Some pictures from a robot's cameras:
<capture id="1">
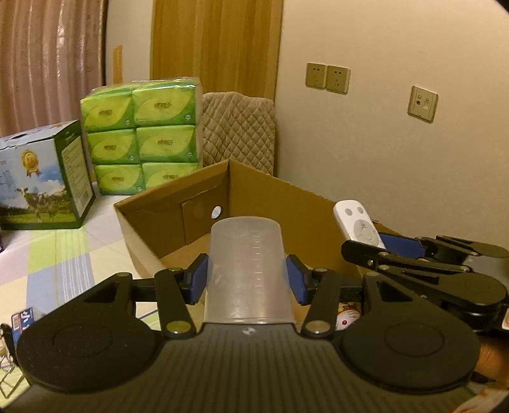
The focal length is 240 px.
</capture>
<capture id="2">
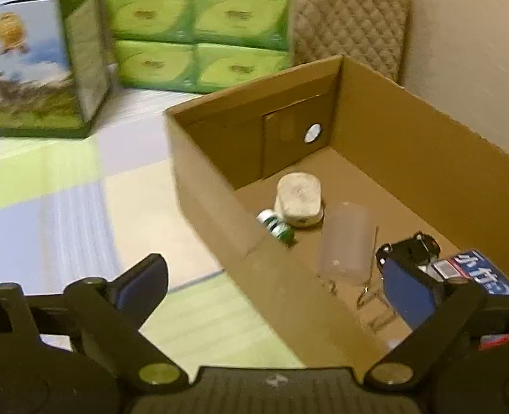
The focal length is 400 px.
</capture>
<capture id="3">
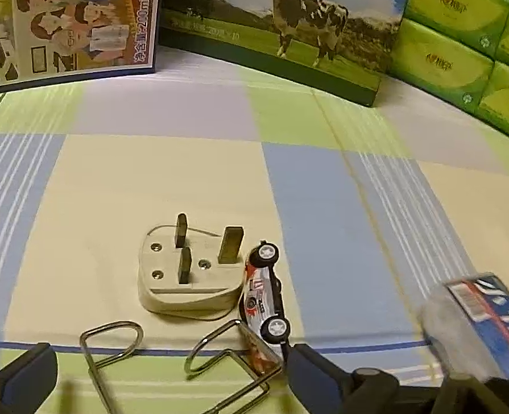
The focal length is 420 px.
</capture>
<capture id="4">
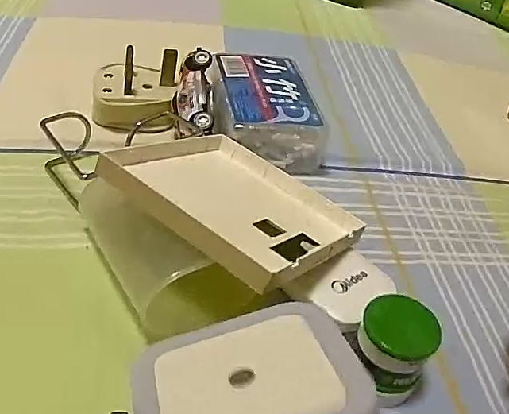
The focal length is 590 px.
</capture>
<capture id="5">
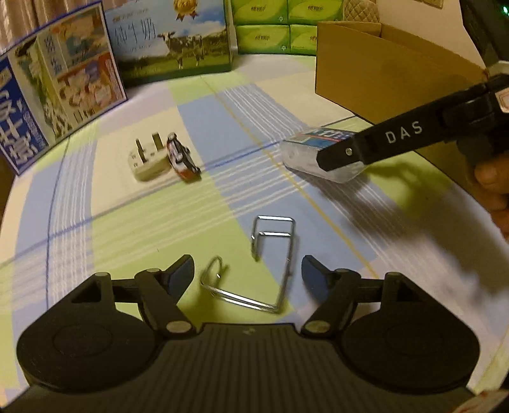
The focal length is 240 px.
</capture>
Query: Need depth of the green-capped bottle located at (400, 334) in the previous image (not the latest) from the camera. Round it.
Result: About 20 cm from the camera.
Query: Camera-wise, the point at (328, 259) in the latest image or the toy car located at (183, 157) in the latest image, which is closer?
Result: The nearer one is the point at (328, 259) in the latest image.
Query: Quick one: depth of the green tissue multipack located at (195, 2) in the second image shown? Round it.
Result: It's about 46 cm away.
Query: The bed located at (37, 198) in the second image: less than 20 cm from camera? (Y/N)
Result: N
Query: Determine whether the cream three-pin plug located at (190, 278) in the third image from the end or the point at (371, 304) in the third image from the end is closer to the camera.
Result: The cream three-pin plug located at (190, 278) in the third image from the end.
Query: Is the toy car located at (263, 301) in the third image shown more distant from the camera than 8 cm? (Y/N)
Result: Y
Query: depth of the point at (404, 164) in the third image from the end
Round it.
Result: I'd estimate 35 cm.
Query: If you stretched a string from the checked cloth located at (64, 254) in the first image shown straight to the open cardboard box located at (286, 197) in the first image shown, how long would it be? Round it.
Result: They're about 42 cm apart.
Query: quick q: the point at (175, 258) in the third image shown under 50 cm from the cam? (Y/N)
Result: Y
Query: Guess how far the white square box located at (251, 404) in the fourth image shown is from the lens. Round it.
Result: About 13 cm from the camera.
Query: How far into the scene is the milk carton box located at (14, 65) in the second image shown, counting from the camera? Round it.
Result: 40 cm or so.
